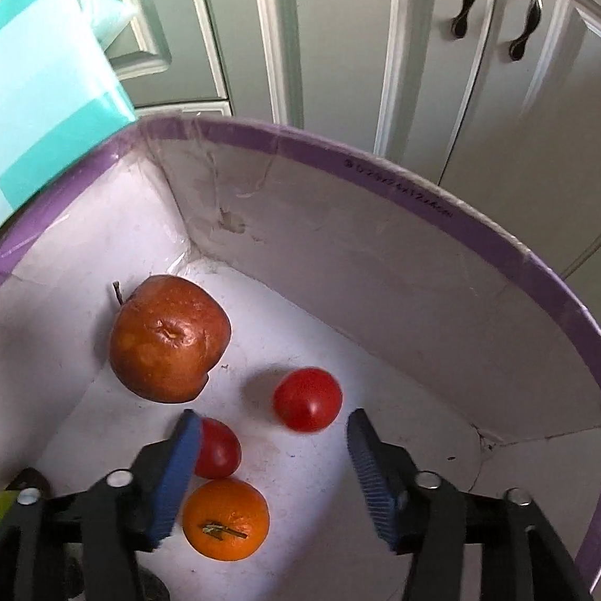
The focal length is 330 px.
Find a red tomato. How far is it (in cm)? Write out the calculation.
Pixel: (307, 399)
Edges: (283, 425), (332, 375)
Apparent span = √((332 - 283)² + (425 - 375)²) = 70 px
True span ≈ 3.5 cm
Depth = focal length · true span / apparent span = 330 · 3.5 / 70 = 16.5 cm
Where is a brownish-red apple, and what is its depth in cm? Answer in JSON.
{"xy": [166, 339], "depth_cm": 13.9}
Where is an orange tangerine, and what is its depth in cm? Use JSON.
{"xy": [225, 520], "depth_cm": 12.9}
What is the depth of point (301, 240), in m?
0.145
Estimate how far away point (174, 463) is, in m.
0.087
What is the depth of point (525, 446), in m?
0.122
